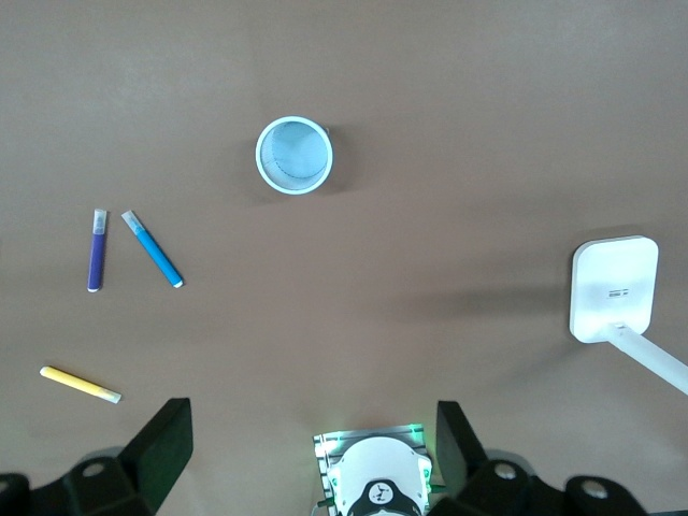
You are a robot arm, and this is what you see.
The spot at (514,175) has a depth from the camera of 58.9 centimeters.
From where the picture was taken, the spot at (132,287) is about 64.6 centimeters away.
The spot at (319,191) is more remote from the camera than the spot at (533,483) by 49.6 centimeters.
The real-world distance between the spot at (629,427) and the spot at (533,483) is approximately 81.3 centimeters.
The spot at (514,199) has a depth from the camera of 60.0 centimeters.
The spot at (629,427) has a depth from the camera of 73.0 centimeters.
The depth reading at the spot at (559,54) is 53.7 centimeters.
